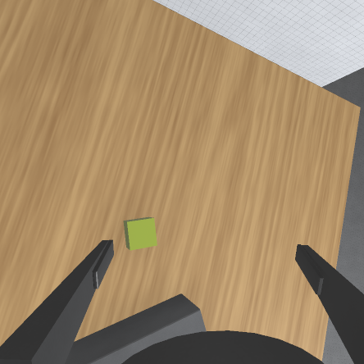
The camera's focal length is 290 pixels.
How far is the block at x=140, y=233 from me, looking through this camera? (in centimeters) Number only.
27.5
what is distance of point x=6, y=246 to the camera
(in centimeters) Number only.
25.7
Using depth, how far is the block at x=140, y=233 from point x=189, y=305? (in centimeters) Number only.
8.1
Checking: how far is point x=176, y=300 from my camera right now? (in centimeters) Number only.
29.2
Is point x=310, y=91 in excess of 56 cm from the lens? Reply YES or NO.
NO.
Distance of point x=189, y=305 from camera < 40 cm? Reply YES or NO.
YES.
